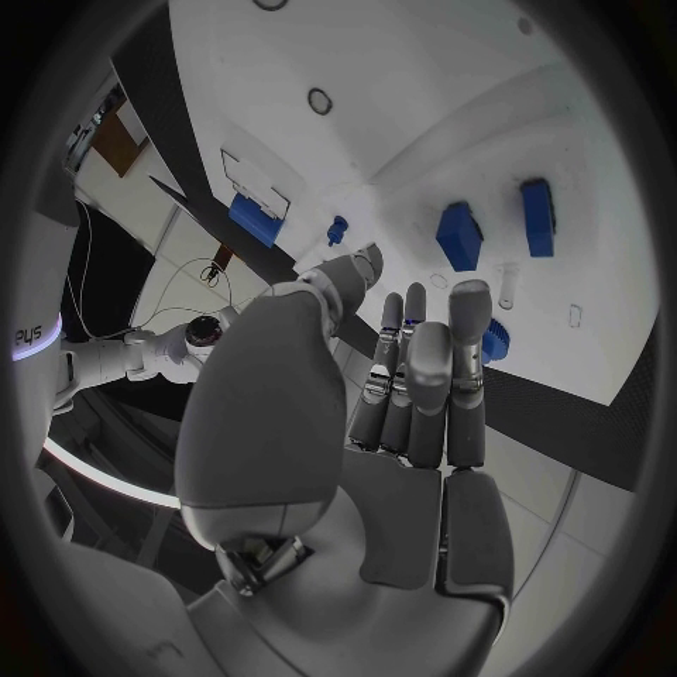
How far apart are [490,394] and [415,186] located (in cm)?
33.6

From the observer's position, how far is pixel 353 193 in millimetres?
113

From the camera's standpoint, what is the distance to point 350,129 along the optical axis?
67mm

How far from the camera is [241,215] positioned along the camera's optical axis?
17.2cm

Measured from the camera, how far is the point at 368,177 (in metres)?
0.087

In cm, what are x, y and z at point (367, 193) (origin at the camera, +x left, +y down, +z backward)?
(-1.7, -7.3, -10.6)

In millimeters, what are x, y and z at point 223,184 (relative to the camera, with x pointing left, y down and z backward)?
(150, -159, -186)

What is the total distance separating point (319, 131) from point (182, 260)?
1.489 metres

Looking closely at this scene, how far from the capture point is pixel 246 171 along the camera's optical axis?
0.114 meters

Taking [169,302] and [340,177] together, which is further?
[169,302]

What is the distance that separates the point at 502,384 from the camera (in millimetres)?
215

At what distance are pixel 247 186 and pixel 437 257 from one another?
161 mm

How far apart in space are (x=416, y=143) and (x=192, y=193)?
1.527ft

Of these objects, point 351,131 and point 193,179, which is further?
point 193,179

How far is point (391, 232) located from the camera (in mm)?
119

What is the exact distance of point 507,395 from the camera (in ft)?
0.762

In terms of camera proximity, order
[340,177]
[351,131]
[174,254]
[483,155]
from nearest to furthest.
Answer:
[483,155] < [351,131] < [340,177] < [174,254]

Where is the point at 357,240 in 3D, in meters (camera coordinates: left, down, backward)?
(-0.014, -0.069, -0.157)

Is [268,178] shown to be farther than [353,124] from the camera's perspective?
Yes

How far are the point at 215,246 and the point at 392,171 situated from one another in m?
1.461

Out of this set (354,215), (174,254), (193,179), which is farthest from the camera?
(174,254)

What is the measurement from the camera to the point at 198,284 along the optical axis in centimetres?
119.9

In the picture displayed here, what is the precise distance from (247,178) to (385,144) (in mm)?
116
